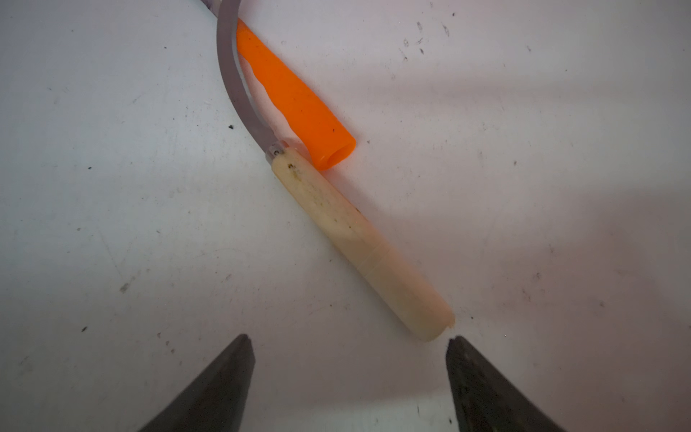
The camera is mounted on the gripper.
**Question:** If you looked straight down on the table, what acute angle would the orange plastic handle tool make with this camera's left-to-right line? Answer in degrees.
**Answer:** 50

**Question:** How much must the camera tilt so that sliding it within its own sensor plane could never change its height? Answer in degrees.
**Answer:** 17

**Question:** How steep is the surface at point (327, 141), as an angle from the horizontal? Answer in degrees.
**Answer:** 10

